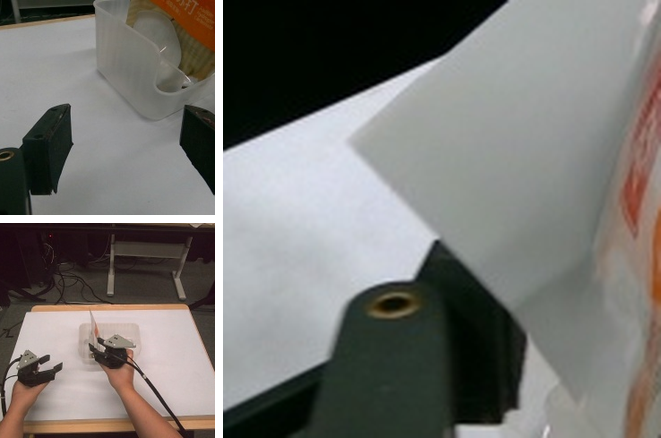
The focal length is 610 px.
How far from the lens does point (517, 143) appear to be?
0.07 metres

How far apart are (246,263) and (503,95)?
0.919ft

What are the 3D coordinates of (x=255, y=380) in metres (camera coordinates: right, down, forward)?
(-0.071, 0.064, 0.267)

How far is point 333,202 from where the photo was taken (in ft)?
1.16

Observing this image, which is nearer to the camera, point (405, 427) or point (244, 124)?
point (405, 427)

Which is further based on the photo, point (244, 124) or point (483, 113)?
point (244, 124)

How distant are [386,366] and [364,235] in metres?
0.26

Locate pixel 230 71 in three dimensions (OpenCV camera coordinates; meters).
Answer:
(-0.291, -0.213, 0.941)

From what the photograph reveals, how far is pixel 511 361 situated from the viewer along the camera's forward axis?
8.1 cm

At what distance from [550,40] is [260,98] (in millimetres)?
970

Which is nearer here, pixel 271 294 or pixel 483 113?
pixel 483 113

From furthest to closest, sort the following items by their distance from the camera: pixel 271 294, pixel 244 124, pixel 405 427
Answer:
pixel 244 124
pixel 271 294
pixel 405 427

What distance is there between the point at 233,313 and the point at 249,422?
0.24m

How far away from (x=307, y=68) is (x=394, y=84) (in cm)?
59.4

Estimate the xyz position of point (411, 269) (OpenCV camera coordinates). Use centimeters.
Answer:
(-1.2, 2.3, 29.8)

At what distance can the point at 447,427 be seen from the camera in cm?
5.8

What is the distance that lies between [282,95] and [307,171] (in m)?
0.66

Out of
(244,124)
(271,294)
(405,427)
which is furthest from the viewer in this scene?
(244,124)

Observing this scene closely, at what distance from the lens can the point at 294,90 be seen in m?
1.01

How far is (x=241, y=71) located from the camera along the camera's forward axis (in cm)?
95.1

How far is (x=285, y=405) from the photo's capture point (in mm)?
75

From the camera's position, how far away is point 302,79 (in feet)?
3.31

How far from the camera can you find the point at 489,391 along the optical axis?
8.1 cm
